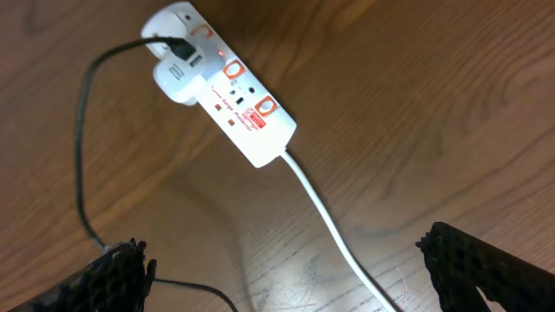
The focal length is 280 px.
<question>How far is the white adapter seen at (211,78) from me, looking through this camera?
[a] 189.4 cm
[b] 28.8 cm
[c] 53.9 cm
[d] 101.1 cm</question>
<answer>[b]</answer>
<question>To get the tool pointing straight at the white adapter seen at (211,78), which way do I go and by how much?
[a] right 6.7 cm / up 2.3 cm
[b] right 6.7 cm / down 2.3 cm
[c] left 6.7 cm / down 2.3 cm
[d] left 6.7 cm / up 2.3 cm</question>
<answer>[d]</answer>
